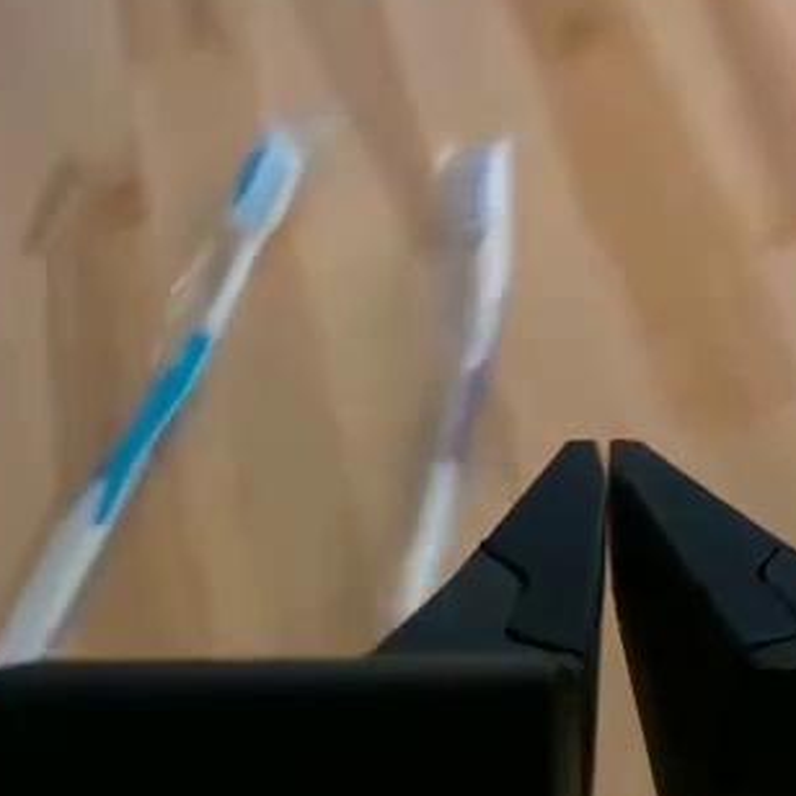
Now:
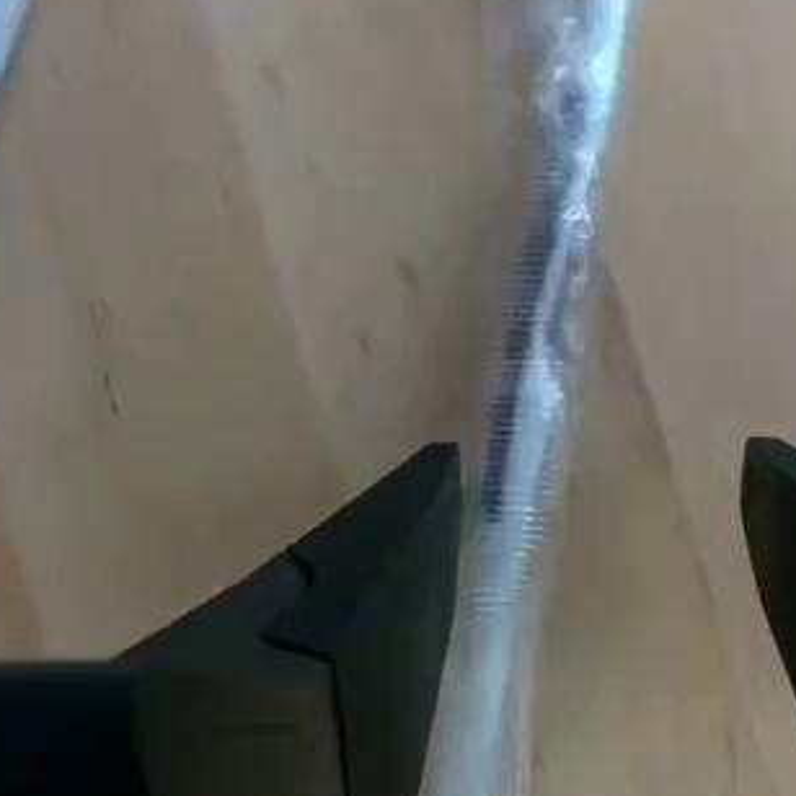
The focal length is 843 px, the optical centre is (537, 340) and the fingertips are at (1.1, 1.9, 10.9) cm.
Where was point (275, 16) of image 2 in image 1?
[346, 307]
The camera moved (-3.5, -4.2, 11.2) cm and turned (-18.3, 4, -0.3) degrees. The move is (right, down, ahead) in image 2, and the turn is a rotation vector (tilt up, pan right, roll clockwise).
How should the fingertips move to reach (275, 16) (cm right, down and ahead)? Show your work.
Same point in image 1: (346, 307)
Lens distortion: small
With the camera's turn undone = (346, 307) rotated by (18.3, -4, 0.3) degrees = (268, 19)
Parallax in x = 268 − 275 = -7 px, too small to triangulate
Depth by eye ≈ 12.0 cm
Right of the camera = (x − centre x) × depth ÷ focal length = (275 − 537) × 12.0 ÷ 843 = -3.7 cm
Down from the camera = (y − centre y) × depth ÷ focal length = (16 − 340) × 12.0 ÷ 843 = -4.6 cm
Offset = (right, down, depth) − fingertips = (-3.7, -4.6, 12.0) − (1.1, 1.9, 10.9) = (-4.8, -6.5, 1.1) cm
Between the fingers? no
